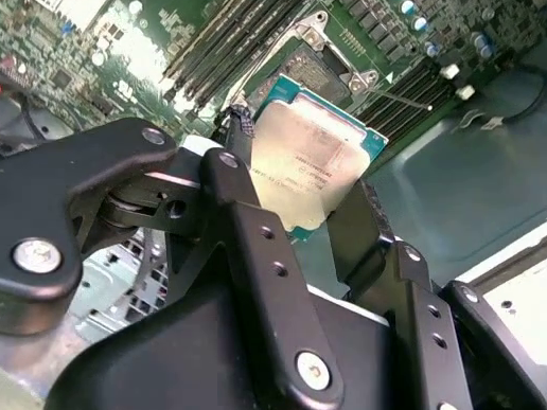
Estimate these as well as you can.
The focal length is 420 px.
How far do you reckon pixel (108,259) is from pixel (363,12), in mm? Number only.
241

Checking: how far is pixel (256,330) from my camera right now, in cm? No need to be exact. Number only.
7

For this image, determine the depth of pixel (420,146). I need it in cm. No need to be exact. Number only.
33

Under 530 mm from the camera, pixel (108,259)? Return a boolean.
True

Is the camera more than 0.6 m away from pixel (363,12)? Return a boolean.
False

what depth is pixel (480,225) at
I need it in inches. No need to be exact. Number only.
9

